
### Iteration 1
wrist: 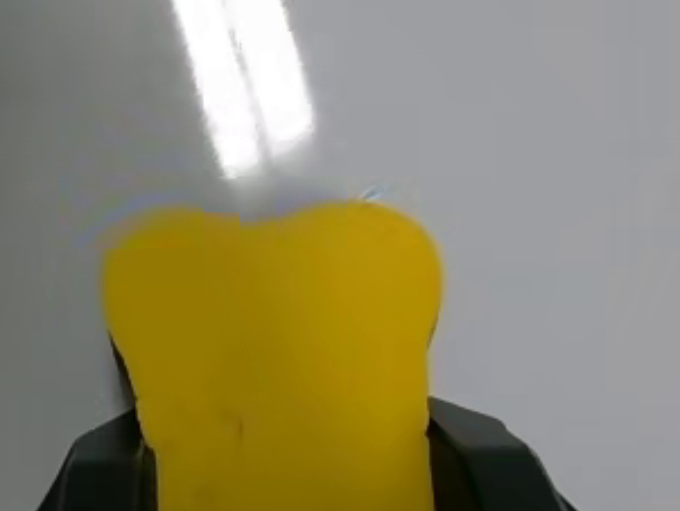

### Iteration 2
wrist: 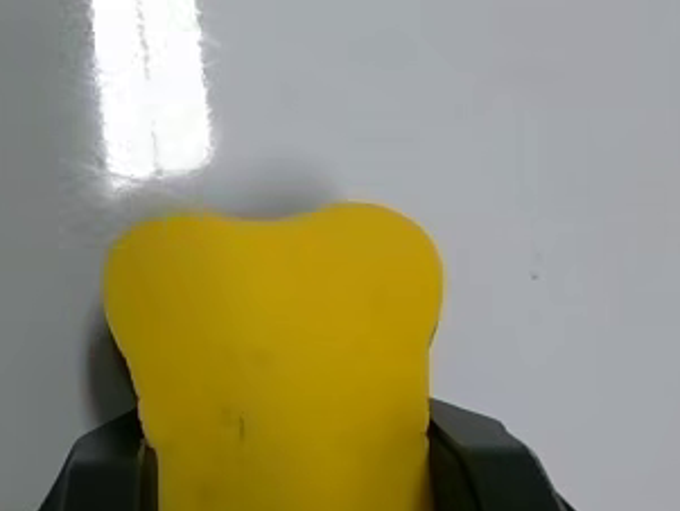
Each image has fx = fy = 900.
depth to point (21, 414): 9.9 cm
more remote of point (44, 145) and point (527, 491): Point (44, 145)
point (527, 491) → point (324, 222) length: 3.4 cm
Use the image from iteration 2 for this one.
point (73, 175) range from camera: 10.7 cm
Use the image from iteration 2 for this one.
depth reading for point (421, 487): 8.5 cm
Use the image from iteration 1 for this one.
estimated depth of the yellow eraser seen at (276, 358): 8.6 cm
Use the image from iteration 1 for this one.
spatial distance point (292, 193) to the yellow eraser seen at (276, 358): 3.9 cm
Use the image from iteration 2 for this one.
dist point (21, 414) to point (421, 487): 4.7 cm
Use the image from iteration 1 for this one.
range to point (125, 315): 8.5 cm
